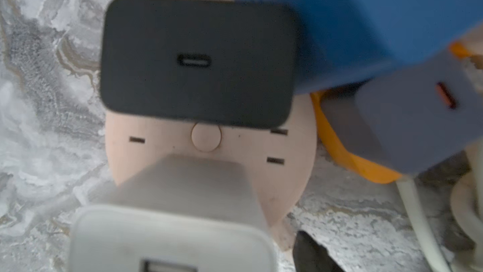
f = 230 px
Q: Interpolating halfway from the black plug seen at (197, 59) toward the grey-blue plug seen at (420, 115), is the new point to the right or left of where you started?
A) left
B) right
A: B) right
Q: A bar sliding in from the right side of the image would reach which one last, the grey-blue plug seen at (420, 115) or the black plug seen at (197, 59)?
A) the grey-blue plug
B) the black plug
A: B) the black plug
